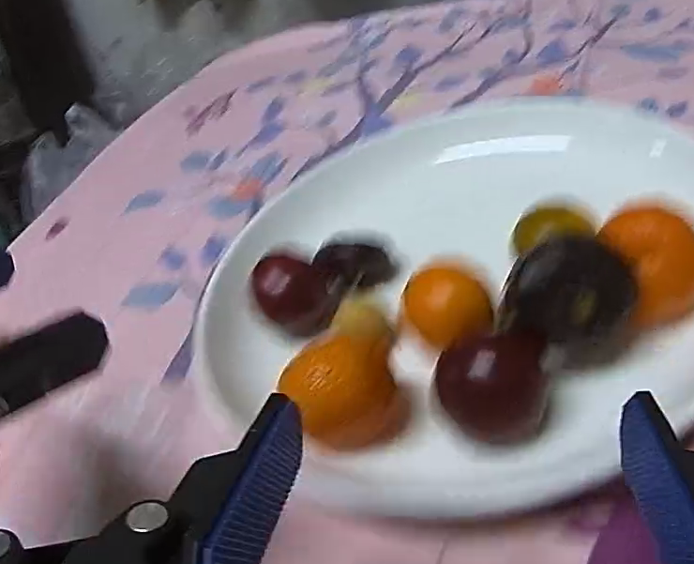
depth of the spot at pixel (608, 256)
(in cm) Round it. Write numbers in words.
eighteen centimetres
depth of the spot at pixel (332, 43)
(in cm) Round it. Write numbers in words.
sixty centimetres
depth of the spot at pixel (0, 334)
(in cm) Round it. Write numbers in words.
forty centimetres
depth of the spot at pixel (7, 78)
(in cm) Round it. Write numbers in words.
one hundred forty centimetres
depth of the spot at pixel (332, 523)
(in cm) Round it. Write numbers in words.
twenty centimetres
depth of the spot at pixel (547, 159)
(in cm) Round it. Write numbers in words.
thirty centimetres
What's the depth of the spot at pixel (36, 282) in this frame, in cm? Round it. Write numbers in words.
forty-four centimetres
